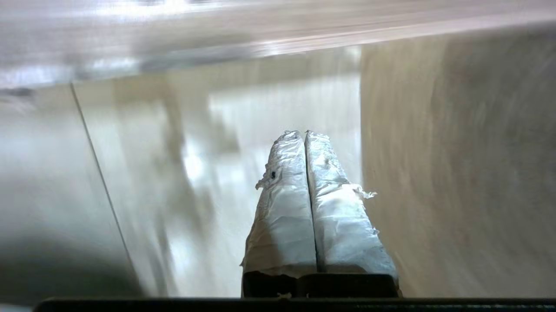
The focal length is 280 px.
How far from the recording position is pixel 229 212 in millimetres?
599

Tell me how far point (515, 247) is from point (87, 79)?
0.692m

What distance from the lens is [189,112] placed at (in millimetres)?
519

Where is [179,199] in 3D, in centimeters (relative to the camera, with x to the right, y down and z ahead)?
(-19.8, 8.4, 55.3)

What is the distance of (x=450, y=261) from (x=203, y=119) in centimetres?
52.9

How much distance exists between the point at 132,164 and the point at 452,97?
1.786ft

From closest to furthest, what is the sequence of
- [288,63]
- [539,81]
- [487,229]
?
[539,81] → [487,229] → [288,63]

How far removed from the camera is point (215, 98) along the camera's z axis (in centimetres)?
52.8

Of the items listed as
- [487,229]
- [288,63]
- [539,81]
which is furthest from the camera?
[288,63]

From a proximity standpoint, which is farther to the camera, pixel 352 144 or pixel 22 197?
pixel 352 144

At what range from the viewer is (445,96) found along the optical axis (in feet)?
1.436

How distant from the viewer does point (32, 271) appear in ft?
1.637

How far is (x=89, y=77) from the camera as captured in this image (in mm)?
450

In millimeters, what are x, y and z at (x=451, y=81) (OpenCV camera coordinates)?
(258, -114, 420)

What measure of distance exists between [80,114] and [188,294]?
42.3 cm

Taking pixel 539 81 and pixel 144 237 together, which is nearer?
pixel 539 81

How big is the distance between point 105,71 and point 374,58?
49.1 centimetres

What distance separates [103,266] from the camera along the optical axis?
0.538 m

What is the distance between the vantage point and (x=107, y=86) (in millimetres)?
463

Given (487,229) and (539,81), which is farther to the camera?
(487,229)

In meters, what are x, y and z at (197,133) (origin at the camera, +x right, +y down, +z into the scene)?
(-0.155, -0.046, 0.533)

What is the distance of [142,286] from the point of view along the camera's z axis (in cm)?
57.6

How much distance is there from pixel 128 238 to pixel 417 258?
0.593m
